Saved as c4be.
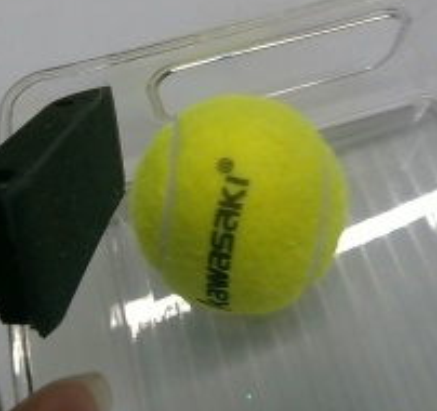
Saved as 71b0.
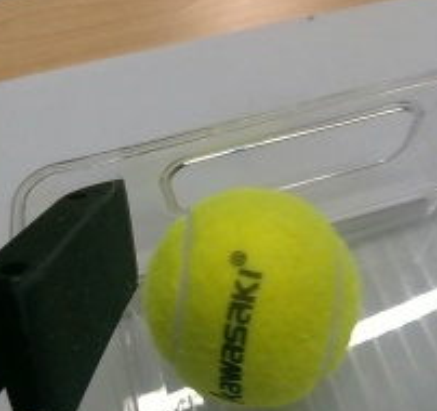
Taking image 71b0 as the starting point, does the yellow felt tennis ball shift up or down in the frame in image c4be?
up
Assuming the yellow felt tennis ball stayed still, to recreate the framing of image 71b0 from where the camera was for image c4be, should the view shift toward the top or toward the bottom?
toward the top
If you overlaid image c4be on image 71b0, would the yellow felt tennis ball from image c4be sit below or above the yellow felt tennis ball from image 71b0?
above
